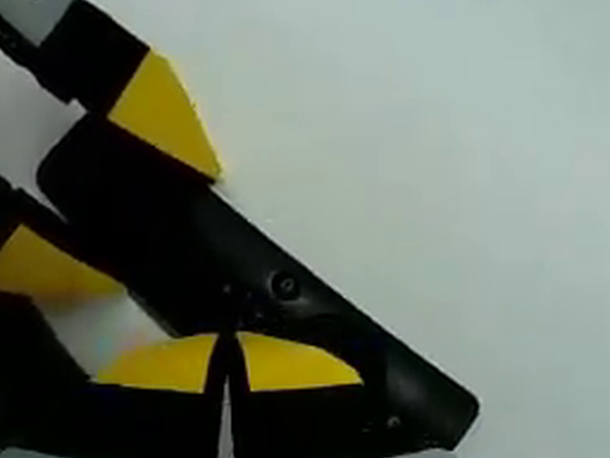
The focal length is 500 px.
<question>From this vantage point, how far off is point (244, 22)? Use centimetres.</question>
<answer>16.1</answer>
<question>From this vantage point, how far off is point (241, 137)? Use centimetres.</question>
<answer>15.6</answer>
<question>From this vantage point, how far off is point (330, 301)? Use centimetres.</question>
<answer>13.4</answer>
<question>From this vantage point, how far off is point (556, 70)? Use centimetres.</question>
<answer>15.0</answer>
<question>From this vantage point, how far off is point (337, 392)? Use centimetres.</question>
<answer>8.8</answer>
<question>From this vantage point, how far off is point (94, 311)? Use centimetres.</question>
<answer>15.0</answer>
